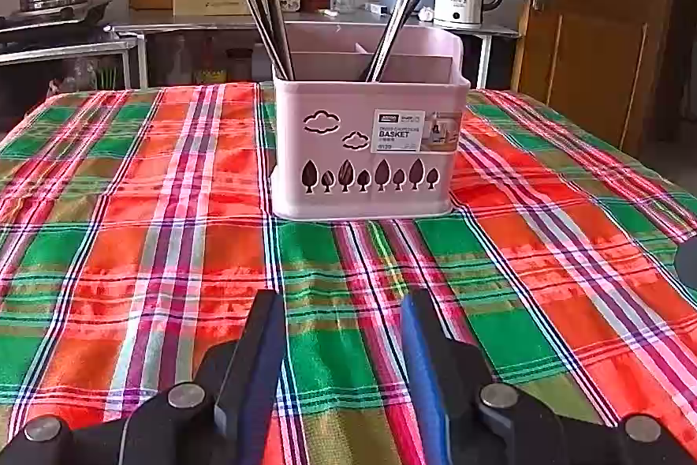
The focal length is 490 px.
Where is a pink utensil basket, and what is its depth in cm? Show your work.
Position in the image: (363, 150)
Opposite edges: (276, 120), (461, 126)
Apparent span = √((461 − 276)² + (126 − 120)²) = 185 px
Real span ≈ 14.1 cm
Distance = focal length × real span / apparent span = 490 × 14.1 / 185 = 37.3 cm
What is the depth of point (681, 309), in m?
0.283
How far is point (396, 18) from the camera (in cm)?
34.4
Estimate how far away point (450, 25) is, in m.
1.348
